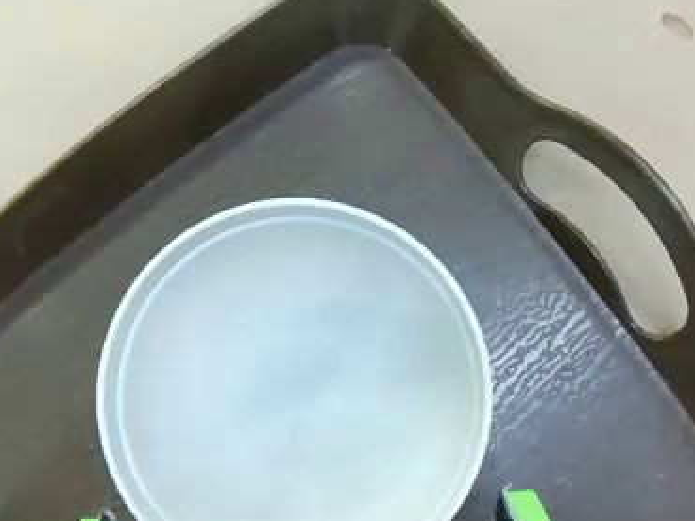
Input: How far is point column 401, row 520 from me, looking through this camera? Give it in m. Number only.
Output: 0.187
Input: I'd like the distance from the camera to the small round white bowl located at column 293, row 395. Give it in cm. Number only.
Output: 23.2
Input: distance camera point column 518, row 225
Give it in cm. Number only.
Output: 25.0
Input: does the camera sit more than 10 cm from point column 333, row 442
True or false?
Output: true
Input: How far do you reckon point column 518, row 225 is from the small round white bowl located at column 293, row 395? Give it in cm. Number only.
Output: 10.3
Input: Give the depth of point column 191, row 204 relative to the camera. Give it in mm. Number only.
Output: 263
